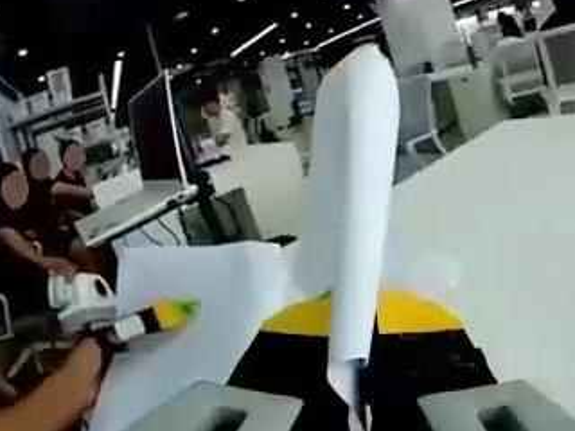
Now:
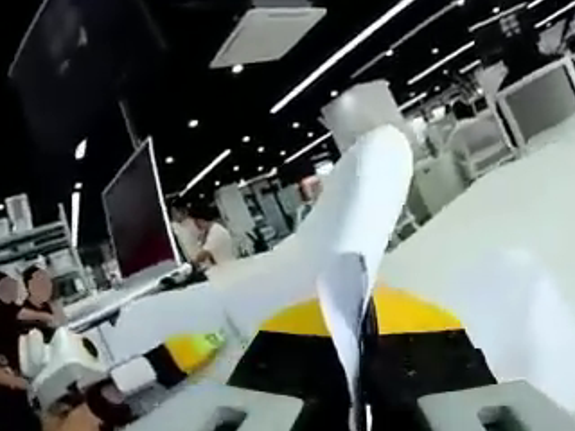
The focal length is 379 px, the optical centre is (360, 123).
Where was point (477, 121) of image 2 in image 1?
[522, 41]
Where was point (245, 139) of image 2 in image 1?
[293, 15]
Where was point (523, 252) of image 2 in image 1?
[458, 260]
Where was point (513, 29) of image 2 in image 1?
out of view
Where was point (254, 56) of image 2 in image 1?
out of view
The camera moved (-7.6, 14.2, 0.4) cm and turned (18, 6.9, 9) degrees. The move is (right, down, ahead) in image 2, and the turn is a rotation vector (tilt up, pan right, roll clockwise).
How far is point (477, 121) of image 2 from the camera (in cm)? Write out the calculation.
In image 1: (522, 41)
Lens distortion: too large to triangulate
Depth by eye: about 357.0 cm
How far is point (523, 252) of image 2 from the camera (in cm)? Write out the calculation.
In image 1: (458, 260)
Lens distortion: too large to triangulate
Depth by eye: about 38.6 cm
